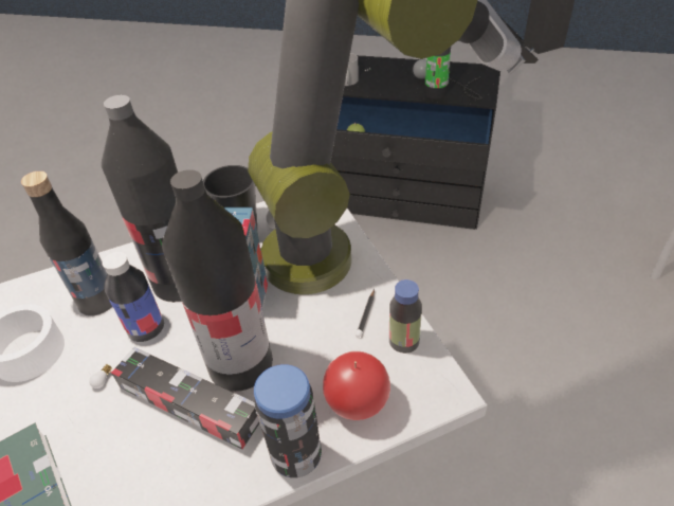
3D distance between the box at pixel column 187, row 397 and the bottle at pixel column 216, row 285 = 179 mm
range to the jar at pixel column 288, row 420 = 575 mm
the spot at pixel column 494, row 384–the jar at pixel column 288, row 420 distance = 1342 mm
